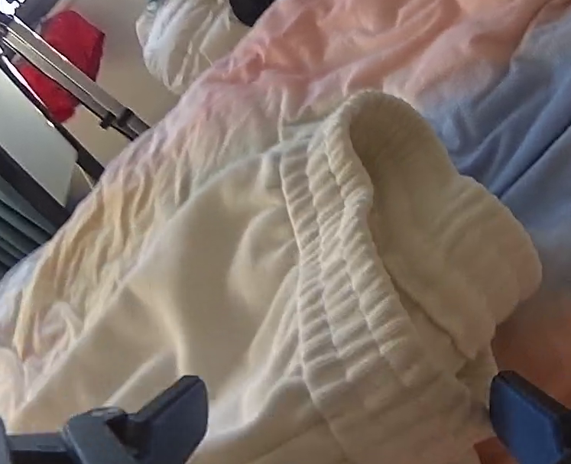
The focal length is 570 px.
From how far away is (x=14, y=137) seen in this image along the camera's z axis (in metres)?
1.091

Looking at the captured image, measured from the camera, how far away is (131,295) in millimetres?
298

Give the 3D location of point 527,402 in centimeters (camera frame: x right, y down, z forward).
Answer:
(4.7, 3.3, 10.1)

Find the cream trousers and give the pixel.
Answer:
[215,265]

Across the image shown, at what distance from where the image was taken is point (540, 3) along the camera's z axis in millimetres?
337

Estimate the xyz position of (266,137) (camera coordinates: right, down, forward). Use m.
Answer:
(-0.017, -0.080, 0.484)

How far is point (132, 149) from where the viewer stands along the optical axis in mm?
672

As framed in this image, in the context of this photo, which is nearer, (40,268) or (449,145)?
(449,145)

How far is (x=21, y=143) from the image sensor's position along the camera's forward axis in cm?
109.7

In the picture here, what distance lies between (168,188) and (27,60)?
1.020 meters

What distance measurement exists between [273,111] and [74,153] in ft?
3.251

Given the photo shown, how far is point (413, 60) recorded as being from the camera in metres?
0.406

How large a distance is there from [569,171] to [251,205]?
0.157 metres

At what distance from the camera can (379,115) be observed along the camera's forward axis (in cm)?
18.7

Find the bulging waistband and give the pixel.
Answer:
(391, 251)

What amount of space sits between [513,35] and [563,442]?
0.321 m

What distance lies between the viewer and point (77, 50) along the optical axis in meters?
1.500

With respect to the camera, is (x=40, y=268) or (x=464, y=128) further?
(x=40, y=268)

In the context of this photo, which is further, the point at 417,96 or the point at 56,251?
the point at 56,251
